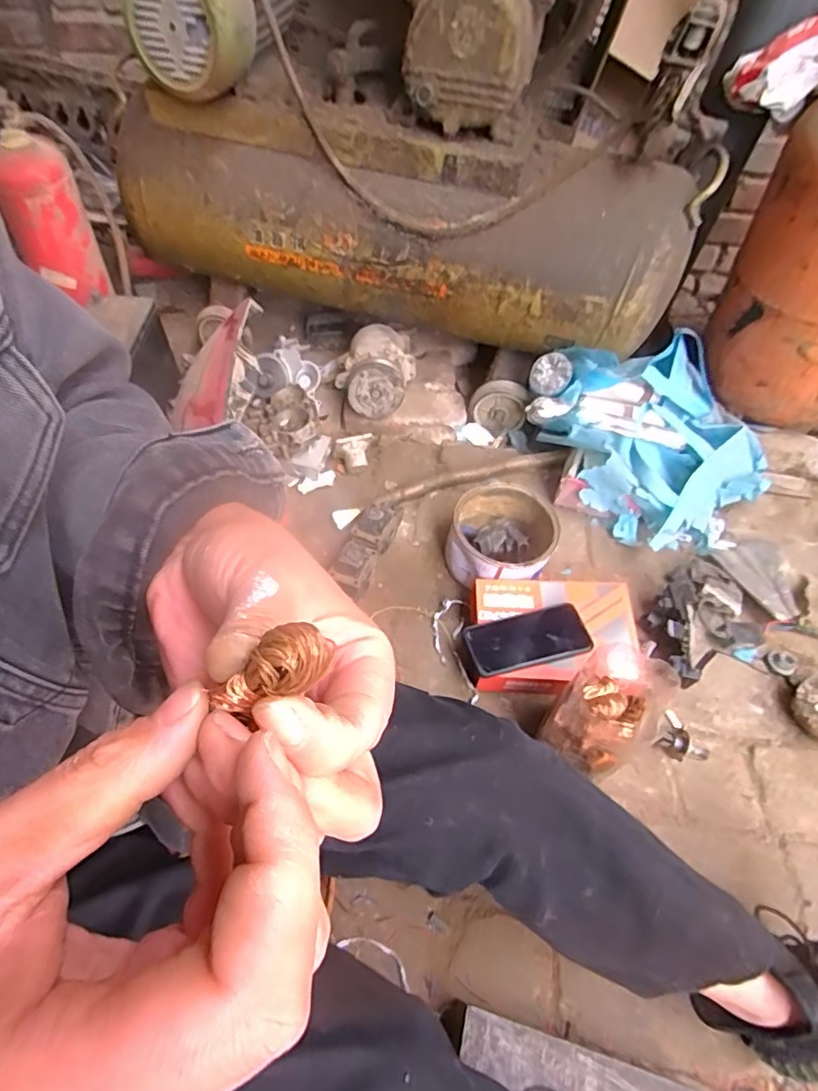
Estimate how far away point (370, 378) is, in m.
0.980
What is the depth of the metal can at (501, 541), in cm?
85.4
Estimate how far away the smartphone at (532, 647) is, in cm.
74.6
